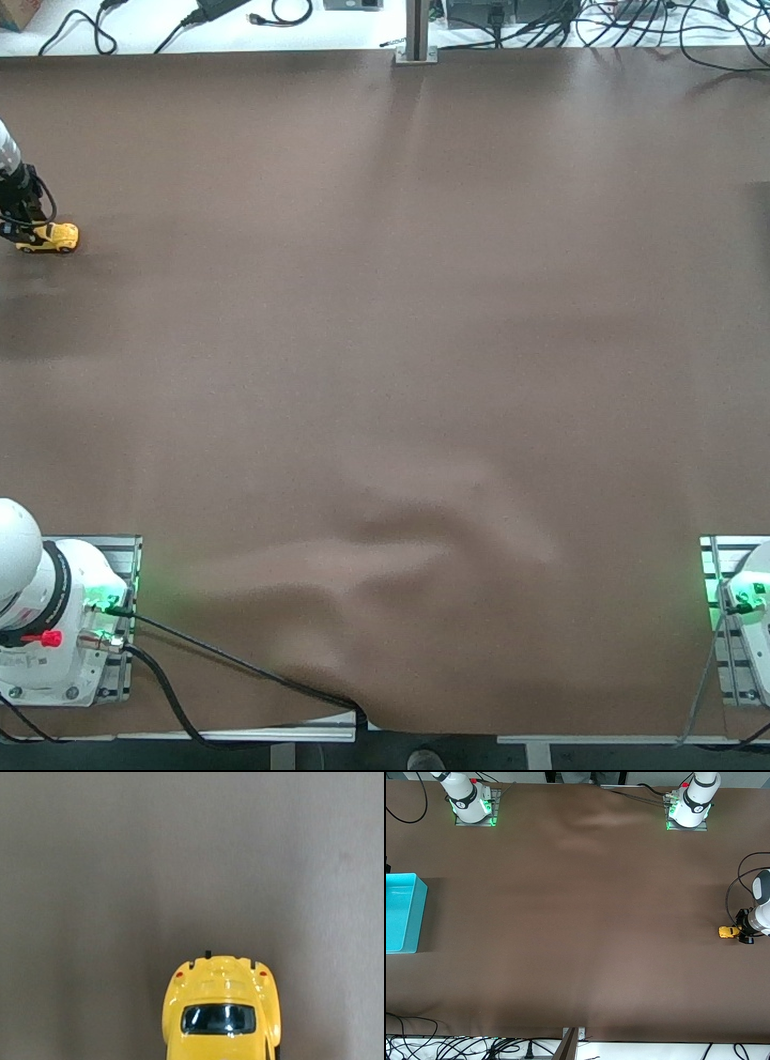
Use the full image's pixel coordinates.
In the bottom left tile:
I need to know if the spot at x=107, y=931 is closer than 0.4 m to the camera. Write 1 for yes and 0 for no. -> 1
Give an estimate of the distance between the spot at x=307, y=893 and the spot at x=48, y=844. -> approximately 113 mm
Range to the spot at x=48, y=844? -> approximately 193 mm
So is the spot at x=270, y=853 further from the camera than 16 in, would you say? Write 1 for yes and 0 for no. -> 0
